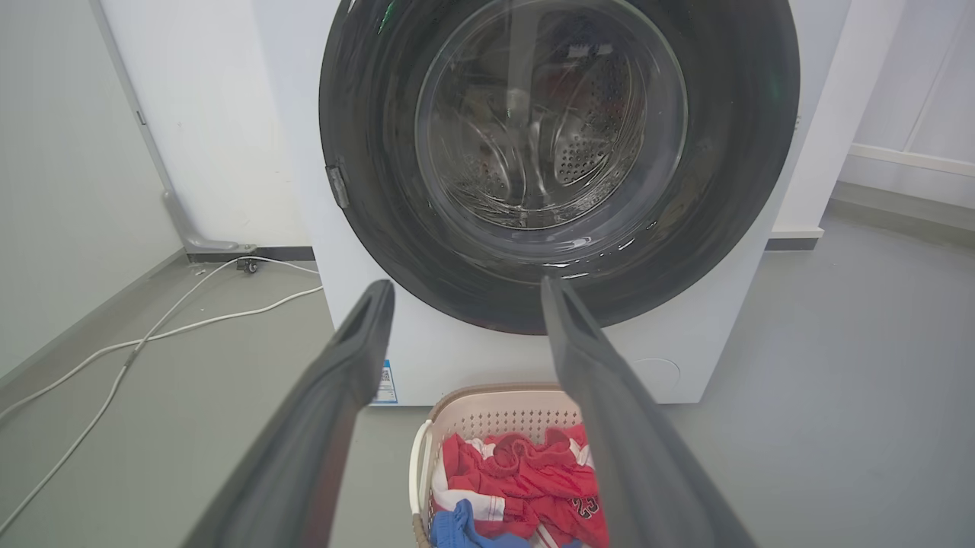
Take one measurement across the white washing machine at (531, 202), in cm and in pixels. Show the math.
Physical size ~ 59.5 cm
Edges: (302, 202), (779, 202)
Size in pixels = 779 - 302 = 477 px
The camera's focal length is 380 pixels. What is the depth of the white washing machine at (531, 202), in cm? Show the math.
Depth = focal length * physical size / size in pixels = 380 * 59.5 / 477 = 47.4 cm
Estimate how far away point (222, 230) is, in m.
1.142
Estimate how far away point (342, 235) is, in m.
0.488
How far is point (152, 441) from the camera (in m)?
0.653
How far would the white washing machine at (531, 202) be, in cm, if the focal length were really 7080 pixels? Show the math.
Depth = focal length * physical size / size in pixels = 7080 * 59.5 / 477 = 883.1 cm
